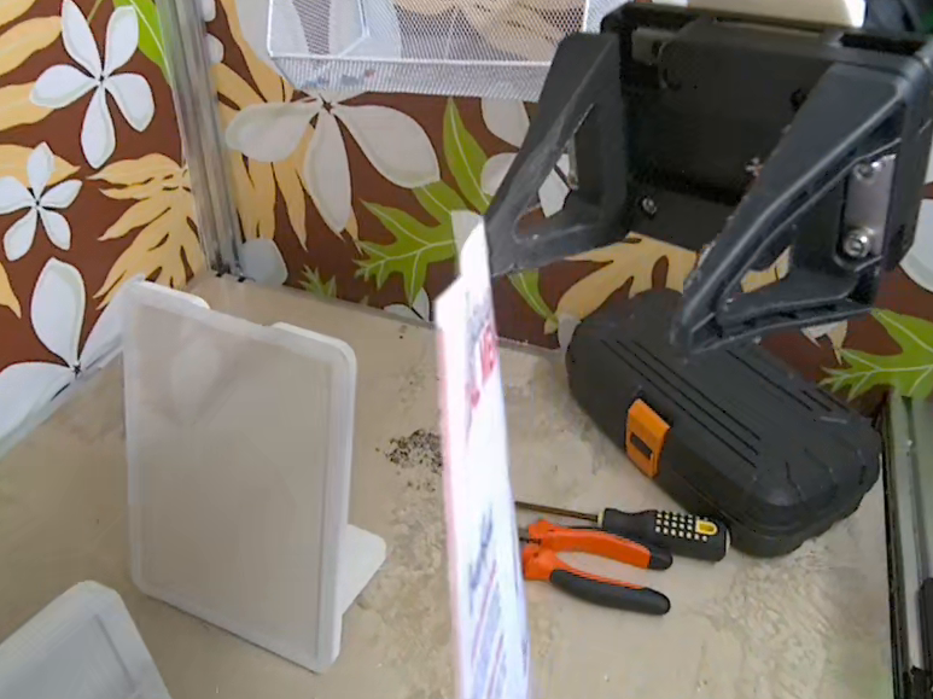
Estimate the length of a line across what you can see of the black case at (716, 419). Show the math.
Real span ≈ 25.4 cm
Edge pixels: (583, 321), (845, 515)
Apparent span = √((845 − 583)² + (515 − 321)²) = 326 px
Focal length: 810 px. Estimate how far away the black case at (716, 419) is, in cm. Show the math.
Depth = focal length × real span / apparent span = 810 × 25.4 / 326 = 63.1 cm
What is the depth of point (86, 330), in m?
0.815
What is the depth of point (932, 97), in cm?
21.5
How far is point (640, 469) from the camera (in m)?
0.681
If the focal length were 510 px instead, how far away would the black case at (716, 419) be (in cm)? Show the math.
Depth = focal length × real span / apparent span = 510 × 25.4 / 326 = 39.7 cm
